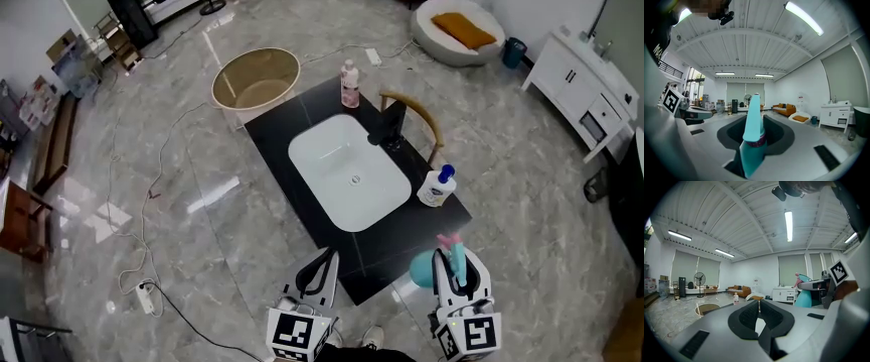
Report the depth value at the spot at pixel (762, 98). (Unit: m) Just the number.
4.72
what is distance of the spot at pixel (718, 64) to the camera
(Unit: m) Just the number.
2.33
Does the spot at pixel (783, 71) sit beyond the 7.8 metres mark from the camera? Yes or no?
No
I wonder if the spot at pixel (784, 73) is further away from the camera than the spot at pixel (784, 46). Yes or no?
Yes
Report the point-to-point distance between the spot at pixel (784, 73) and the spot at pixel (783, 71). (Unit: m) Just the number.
0.13
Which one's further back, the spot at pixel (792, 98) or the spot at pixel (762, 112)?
spot at pixel (762, 112)
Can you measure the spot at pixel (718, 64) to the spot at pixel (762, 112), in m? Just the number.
4.27
